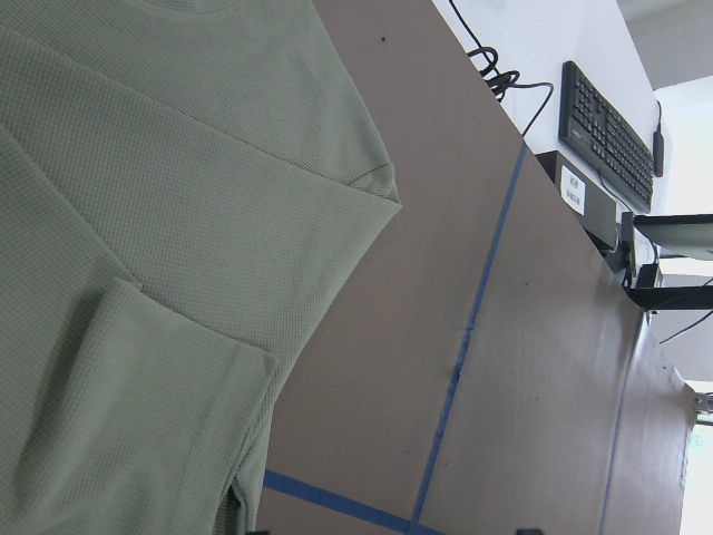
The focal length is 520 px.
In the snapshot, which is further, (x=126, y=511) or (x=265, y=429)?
(x=265, y=429)

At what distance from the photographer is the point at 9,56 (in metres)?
0.223

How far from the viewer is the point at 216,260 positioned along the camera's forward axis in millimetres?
291

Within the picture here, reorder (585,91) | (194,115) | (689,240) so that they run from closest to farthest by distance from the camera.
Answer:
(194,115), (689,240), (585,91)

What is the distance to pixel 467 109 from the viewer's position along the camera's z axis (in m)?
0.484

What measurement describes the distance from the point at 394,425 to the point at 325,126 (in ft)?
0.741

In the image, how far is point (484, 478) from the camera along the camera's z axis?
481 millimetres

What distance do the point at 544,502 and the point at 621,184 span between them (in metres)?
0.686

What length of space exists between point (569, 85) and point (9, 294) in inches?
34.94

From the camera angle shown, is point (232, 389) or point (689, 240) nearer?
point (232, 389)

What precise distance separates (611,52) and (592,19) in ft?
0.336

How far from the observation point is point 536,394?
22.05 inches

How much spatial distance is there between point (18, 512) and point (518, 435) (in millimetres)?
445

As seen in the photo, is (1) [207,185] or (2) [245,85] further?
(2) [245,85]

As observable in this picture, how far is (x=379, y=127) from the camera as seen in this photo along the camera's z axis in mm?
397

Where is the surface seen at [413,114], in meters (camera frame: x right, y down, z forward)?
(0.047, -0.129, 0.427)

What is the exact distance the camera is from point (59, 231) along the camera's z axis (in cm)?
23.4

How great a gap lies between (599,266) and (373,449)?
0.473 meters

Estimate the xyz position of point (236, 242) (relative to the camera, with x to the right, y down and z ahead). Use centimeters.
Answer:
(-7.0, -1.6, 30.0)

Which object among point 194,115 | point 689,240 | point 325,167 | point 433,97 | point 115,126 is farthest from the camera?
point 689,240

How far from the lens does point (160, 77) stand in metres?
0.272

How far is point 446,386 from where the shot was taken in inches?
17.46

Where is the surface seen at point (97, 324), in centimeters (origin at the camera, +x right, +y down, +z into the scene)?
(-12.1, 2.5, 24.2)
